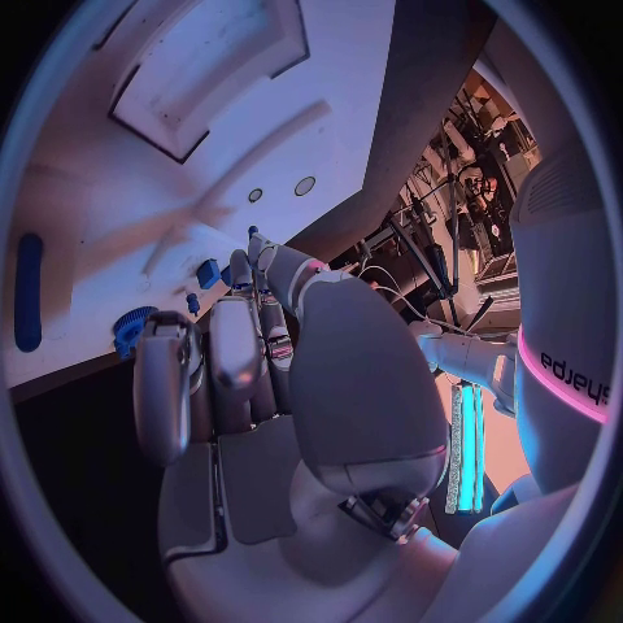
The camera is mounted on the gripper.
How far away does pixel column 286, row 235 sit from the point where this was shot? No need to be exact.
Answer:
237 millimeters
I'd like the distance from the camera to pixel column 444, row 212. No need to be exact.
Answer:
2047 millimeters
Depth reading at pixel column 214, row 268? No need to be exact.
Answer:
162 millimeters
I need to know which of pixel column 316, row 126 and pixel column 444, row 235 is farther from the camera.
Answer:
Pixel column 444, row 235
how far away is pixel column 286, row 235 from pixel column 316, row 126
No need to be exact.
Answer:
147 millimeters
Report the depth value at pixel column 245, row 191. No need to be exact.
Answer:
115 millimeters
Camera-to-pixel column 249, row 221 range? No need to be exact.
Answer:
153 millimeters
